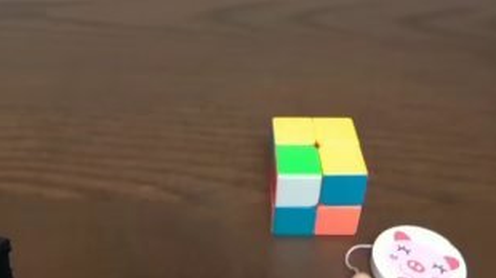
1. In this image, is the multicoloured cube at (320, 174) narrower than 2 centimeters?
no
